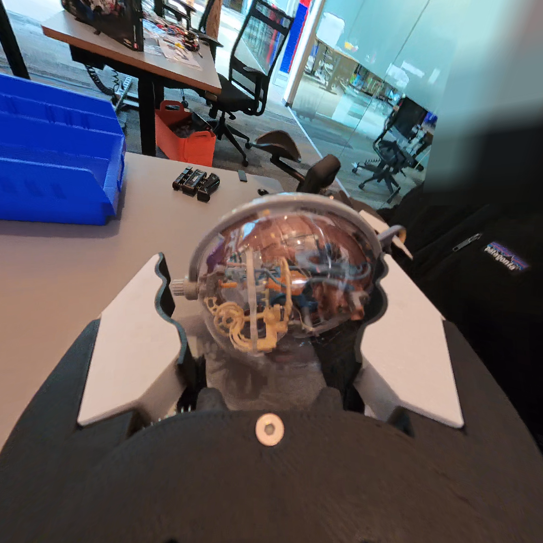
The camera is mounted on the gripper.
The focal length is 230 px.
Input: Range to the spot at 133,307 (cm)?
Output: Its depth is about 8.7cm.
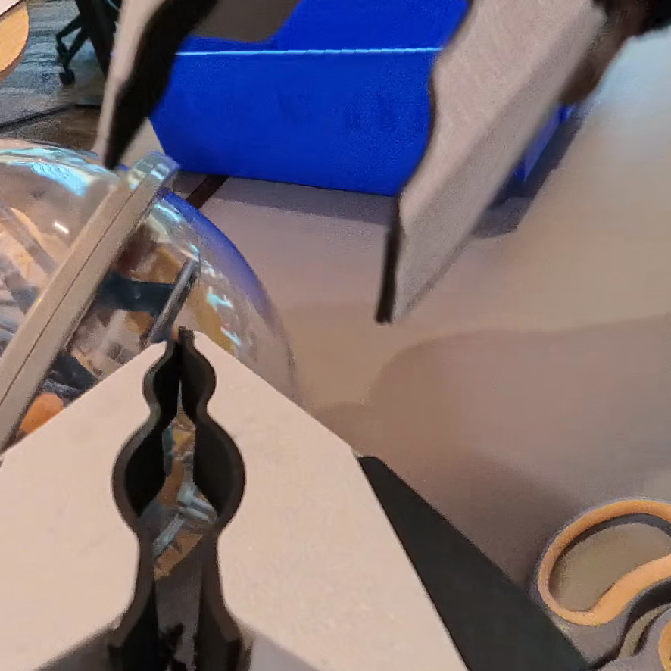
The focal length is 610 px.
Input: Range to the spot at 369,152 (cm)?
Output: Its depth is about 43.1cm.
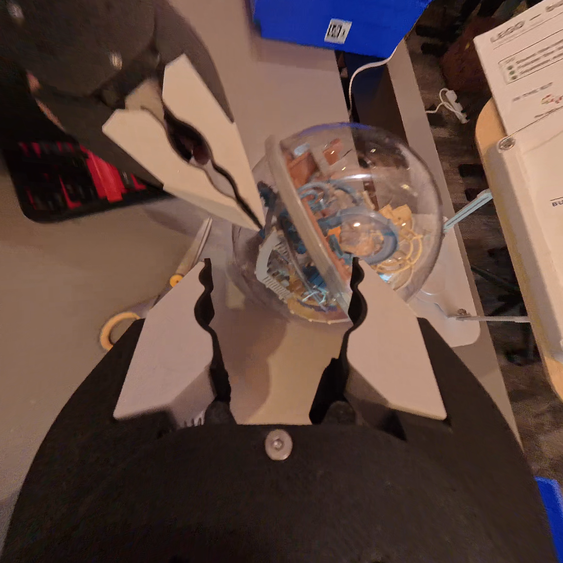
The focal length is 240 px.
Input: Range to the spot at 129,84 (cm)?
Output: Its depth is about 13.5cm.
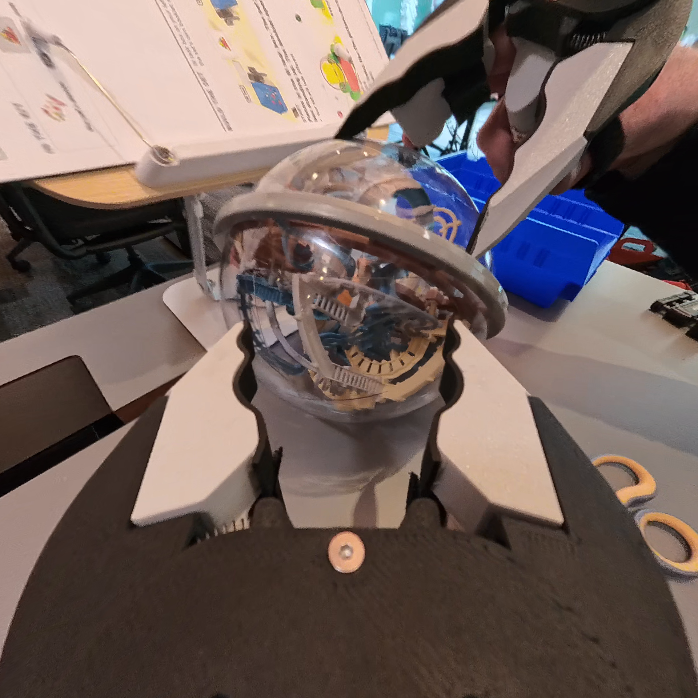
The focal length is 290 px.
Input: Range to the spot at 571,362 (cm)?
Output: Its depth is about 33.7cm.
